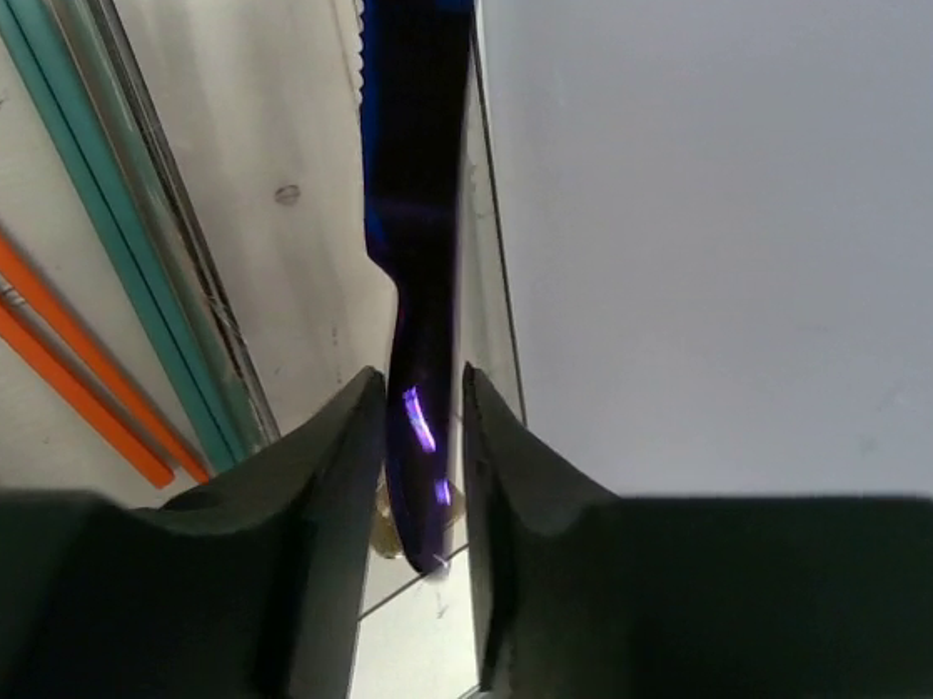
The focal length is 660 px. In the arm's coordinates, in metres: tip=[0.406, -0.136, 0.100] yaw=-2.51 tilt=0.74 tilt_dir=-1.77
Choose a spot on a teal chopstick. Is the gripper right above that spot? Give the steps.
Teal chopstick: pixel (50, 97)
Where the gripper would land: (284, 268)
Offset right in the image ≈ -0.057 m
Offset up in the image ≈ 0.058 m
Image right, in the arm's axes = (cos(yaw), sin(yaw)) = (cos(-2.51), sin(-2.51)) = (-0.807, -0.590)
Image up, in the arm's axes = (-sin(yaw), cos(yaw)) = (0.590, -0.807)
Move = offset right × image right + offset up × image up = -0.057 × (-0.807, -0.590) + 0.058 × (0.590, -0.807) = (0.080, -0.013) m
Goal = tip + move = (0.406, -0.136) + (0.080, -0.013) = (0.486, -0.149) m
Distance to move = √(0.080² + (-0.013)²) = 0.081 m
Lined up (within 0.02 m)? 0.081 ≥ 0.02, so no
